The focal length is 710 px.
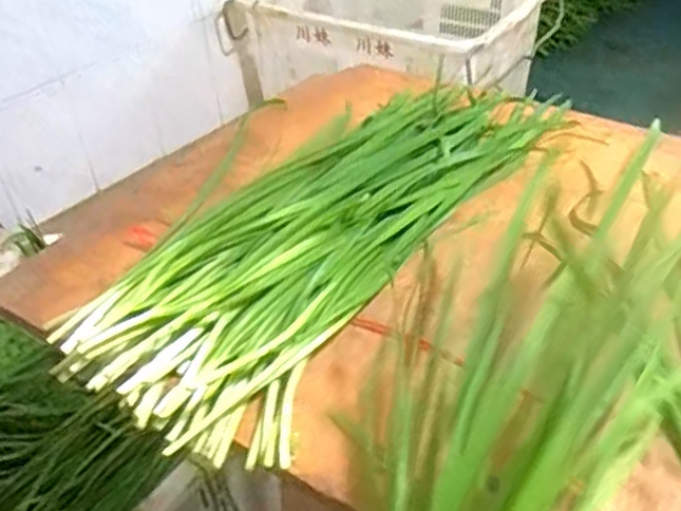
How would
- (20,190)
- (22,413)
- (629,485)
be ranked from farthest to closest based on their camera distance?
1. (20,190)
2. (22,413)
3. (629,485)

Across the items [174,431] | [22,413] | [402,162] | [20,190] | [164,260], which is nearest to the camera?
[174,431]

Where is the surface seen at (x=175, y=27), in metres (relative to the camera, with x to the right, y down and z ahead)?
(-0.401, -0.554, 1.731)

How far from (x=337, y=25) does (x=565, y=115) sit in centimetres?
106.4

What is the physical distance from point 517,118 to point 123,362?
39.8 cm

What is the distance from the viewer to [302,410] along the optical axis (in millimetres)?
415

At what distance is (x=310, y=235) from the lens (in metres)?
0.490

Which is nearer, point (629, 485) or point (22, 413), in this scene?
point (629, 485)

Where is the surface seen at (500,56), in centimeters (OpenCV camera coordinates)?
(35.9, -44.5, 157.2)

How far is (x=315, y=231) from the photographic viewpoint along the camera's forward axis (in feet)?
1.618

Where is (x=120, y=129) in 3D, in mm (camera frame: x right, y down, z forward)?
(-545, -313, 1767)

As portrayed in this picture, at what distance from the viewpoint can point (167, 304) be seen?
448 mm

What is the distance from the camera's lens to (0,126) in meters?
1.519

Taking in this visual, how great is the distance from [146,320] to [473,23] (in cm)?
167.5

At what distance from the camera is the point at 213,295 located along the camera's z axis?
0.459 metres

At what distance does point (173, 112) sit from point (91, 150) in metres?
0.240

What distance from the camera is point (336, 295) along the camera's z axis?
0.457 meters

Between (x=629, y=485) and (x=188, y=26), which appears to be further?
(x=188, y=26)

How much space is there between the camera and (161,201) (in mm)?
594

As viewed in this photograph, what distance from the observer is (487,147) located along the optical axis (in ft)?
1.937

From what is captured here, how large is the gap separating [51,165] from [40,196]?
0.093m

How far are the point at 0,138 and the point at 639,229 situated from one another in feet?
4.627

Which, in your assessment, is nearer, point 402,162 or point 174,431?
point 174,431
